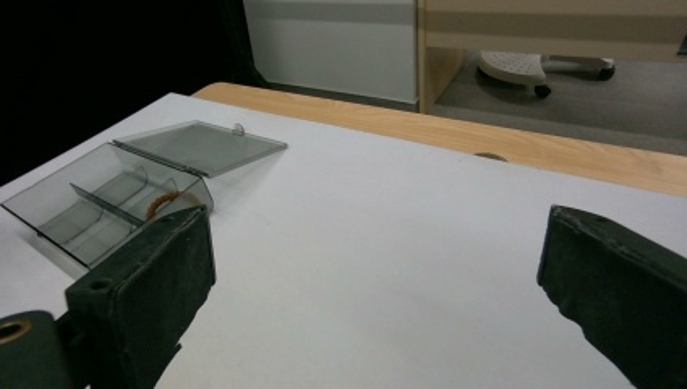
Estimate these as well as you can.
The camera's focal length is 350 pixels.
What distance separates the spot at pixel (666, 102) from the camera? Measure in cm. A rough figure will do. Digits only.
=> 141
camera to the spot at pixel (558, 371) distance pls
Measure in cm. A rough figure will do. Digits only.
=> 21
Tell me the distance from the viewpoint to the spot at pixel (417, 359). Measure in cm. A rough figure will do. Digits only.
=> 23
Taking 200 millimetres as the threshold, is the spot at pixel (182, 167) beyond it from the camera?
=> Yep
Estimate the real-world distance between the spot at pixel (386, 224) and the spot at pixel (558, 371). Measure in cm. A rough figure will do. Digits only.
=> 17
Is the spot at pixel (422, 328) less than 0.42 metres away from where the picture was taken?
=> Yep
